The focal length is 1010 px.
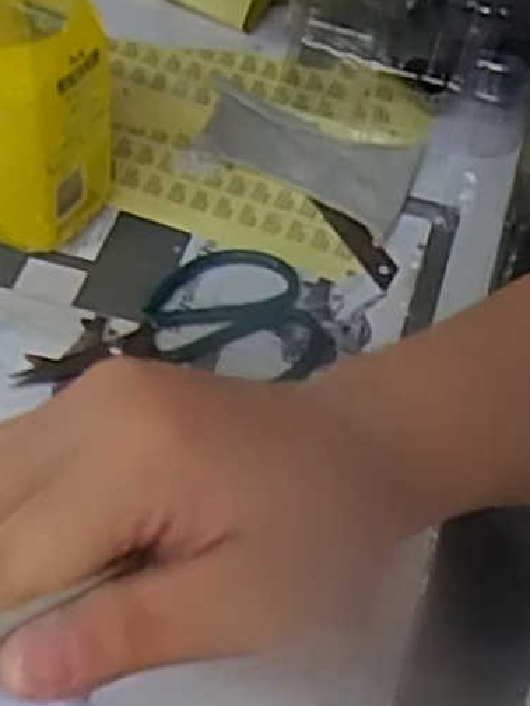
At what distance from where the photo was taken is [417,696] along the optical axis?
0.427m

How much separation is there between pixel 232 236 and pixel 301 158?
6.7 centimetres

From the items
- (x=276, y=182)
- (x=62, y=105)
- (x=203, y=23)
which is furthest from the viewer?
(x=203, y=23)

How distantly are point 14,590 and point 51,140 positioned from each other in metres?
0.354

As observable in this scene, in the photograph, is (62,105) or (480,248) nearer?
(62,105)

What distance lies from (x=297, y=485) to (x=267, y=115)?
18.33 inches

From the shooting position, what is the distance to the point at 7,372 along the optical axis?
1.745ft

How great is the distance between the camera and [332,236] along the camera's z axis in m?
0.584

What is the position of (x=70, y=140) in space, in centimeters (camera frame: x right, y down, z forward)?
(-9.7, -10.6, 50.8)

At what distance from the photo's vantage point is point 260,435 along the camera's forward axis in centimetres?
20.3

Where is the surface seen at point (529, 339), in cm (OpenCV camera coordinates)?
(7.1, -0.4, 27.4)

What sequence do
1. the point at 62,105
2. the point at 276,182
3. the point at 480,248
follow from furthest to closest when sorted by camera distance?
the point at 276,182 > the point at 480,248 > the point at 62,105

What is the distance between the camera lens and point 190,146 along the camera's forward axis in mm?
618

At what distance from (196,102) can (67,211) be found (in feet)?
0.487

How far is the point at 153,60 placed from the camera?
662 mm

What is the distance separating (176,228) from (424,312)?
5.97 inches

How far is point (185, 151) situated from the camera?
616 millimetres

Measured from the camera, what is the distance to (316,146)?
61.3 cm

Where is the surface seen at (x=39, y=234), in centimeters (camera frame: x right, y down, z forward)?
(-12.2, -6.4, 55.0)

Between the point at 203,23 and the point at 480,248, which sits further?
the point at 203,23

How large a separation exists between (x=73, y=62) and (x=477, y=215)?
0.239m

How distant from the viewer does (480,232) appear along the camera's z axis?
21.94 inches
